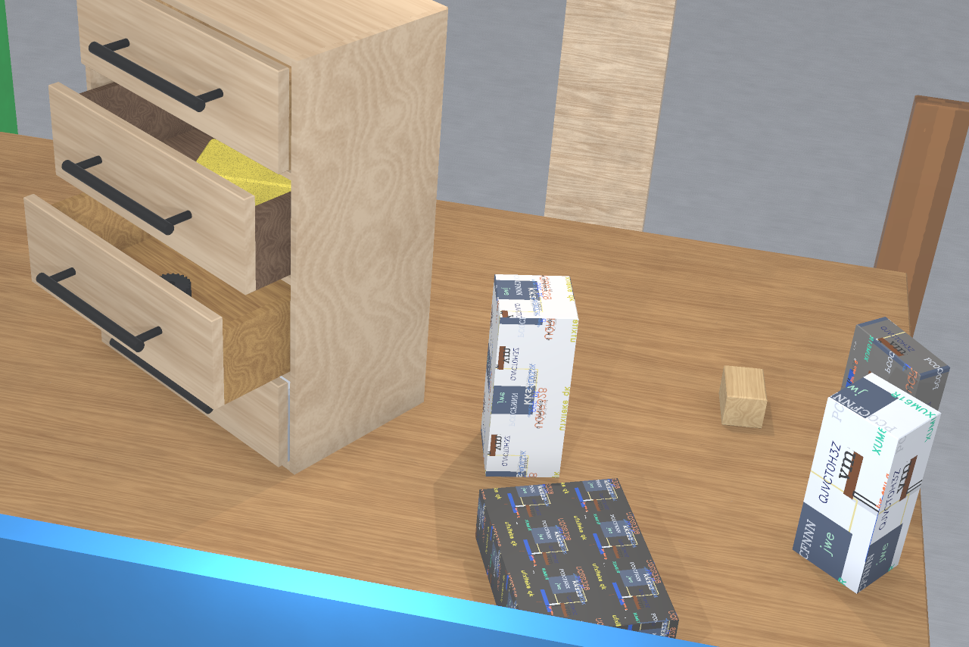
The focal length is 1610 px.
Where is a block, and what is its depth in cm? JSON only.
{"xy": [743, 396], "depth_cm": 167.3}
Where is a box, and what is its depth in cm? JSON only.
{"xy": [528, 375], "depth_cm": 152.9}
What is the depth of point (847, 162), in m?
4.26
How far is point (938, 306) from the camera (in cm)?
369.4
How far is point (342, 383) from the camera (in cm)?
157.1
